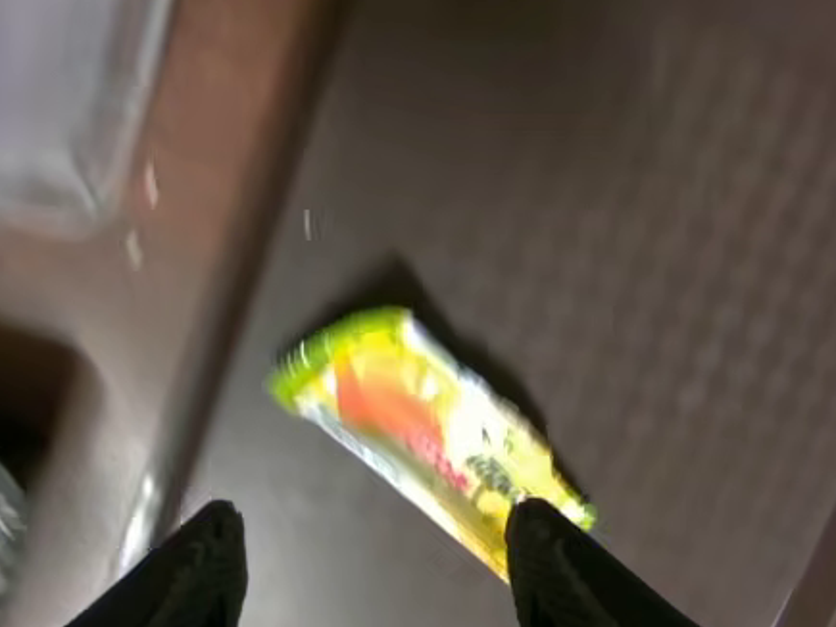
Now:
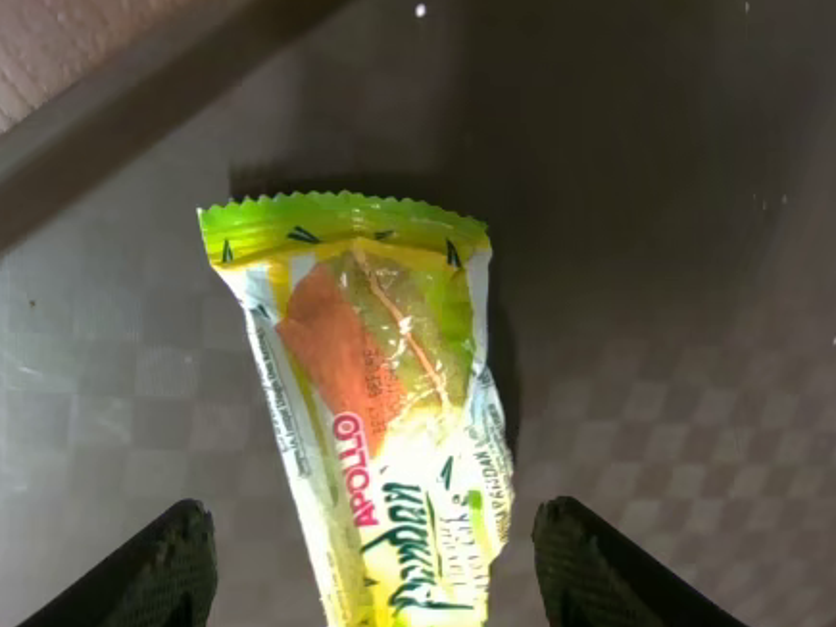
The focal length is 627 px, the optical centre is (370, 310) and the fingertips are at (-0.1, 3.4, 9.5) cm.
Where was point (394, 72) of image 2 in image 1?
[312, 263]
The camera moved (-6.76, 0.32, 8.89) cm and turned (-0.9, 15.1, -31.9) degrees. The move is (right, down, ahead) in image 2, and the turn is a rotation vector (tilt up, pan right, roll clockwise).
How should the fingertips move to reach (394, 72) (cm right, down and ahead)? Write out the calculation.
Same point in image 1: (312, 263)
Lens distortion: small
Without the rotation = (312, 263) rotated by (0.9, -15.1, 31.9) degrees = (185, 179)
Parallax in x = 185 - 394 = -209 px
Pixels from centre = 185 - 370 = -185 px
Depth = (focal length * move right - pixels from centre * move ahead) / parallax = (627 * (-6.76) - (-185) * 8.89) / (-209) = (-4238.52 - (-1644.65)) / (-209) = -2593.87 / (-209) = 12.4 cm
Right of the camera = (x - centre x) * depth / focal length = (394 - 370) * 12.4 / 627 = 0.5 cm
Down from the camera = (y - centre y) * depth / focal length = (72 - 310) * 12.4 / 627 = -4.7 cm
Offset = (right, down, depth) - fingertips = (0.5, -4.7, 12.4) - (-0.1, 3.4, 9.5) = (0.6, -8.1, 2.9) cm
If I closed now, would that point be between the fingertips? no
